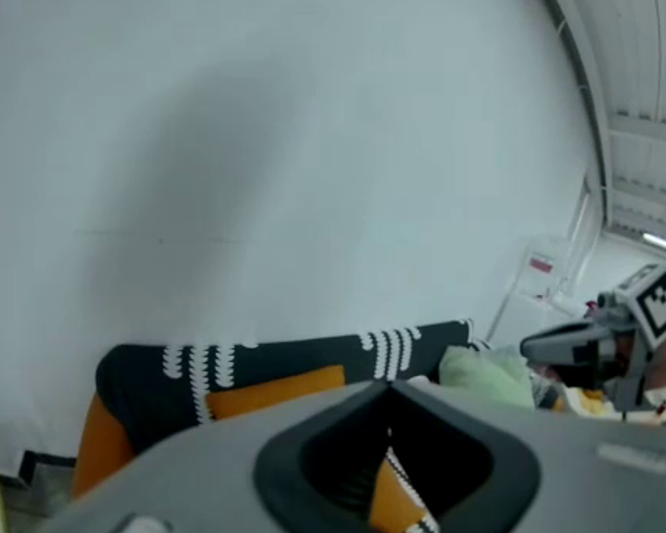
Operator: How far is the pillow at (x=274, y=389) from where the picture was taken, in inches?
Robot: 23.1 in, roughly.
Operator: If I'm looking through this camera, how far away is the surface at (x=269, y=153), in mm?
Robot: 503 mm, roughly.
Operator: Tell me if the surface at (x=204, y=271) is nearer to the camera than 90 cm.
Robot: Yes.
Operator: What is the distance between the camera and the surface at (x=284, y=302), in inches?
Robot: Close to 25.7 in.
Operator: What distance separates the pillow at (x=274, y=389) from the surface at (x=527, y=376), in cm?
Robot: Roughly 109.6 cm.
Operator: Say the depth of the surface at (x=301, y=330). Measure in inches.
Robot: Roughly 27.9 in.
